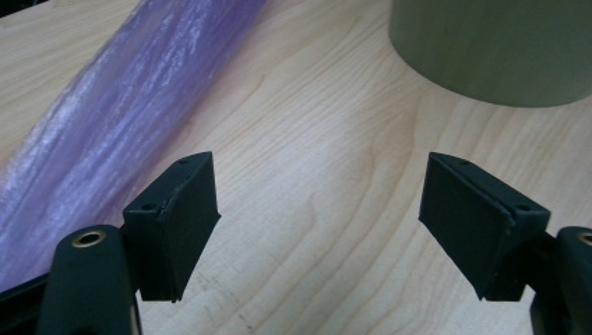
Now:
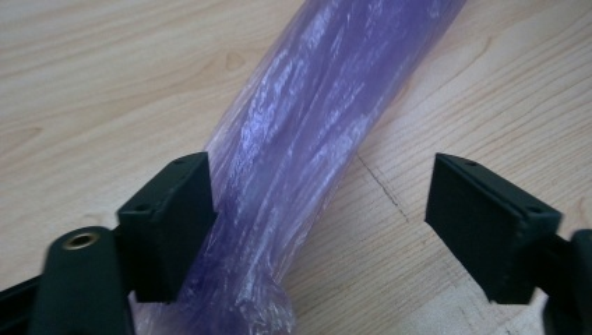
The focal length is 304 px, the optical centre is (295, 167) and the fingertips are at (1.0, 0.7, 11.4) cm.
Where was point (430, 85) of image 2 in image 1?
[209, 125]
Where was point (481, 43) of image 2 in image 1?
[255, 82]
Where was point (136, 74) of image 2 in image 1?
out of view
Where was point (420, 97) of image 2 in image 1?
[199, 138]
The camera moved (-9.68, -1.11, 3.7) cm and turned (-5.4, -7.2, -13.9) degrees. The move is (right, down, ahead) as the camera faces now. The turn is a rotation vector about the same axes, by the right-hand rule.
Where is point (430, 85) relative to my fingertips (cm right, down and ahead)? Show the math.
Same point in image 1: (209, 125)
Lens distortion: small
Without the rotation = (209, 125) rotated by (5.4, 7.2, 13.9) degrees = (263, 82)
Disparity in x = 263 - 430 = -167 px
Pixels from centre = 263 - 295 = -32 px
Depth = (focal length * move right - pixels from centre * move ahead) / disparity = (304 * (-9.68) - (-32) * 3.7) / (-167) = (-2942.72 - (-118.4)) / (-167) = -2824.32 / (-167) = 16.9 cm
Right of the camera = (x - centre x) * depth / focal length = (430 - 295) * 16.9 / 304 = 7.5 cm
Down from the camera = (y - centre y) * depth / focal length = (85 - 167) * 16.9 / 304 = -4.6 cm
From the fingertips = (right, down, depth) - fingertips = (7.5, -4.6, 16.9) - (1.0, 0.7, 11.4) = (6.5, -5.3, 5.5) cm
Between the fingers? no
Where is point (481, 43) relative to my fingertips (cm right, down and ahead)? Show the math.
Same point in image 1: (255, 82)
Lens distortion: small
Without the rotation = (255, 82) rotated by (5.4, 7.2, 13.9) degrees = (318, 48)
Disparity in x = 318 - 481 = -163 px
Pixels from centre = 318 - 295 = 23 px
Depth = (focal length * move right - pixels from centre * move ahead) / disparity = (304 * (-9.68) - 23 * 3.7) / (-163) = (-2942.72 - 85.1) / (-163) = -3027.82 / (-163) = 18.6 cm
Right of the camera ≈ 11.5 cm
Down from the camera ≈ -7.7 cm
From the fingertips = (right, down, depth) - fingertips = (11.5, -7.7, 18.6) - (1.0, 0.7, 11.4) = (10.5, -8.4, 7.2) cm
Between the fingers? no
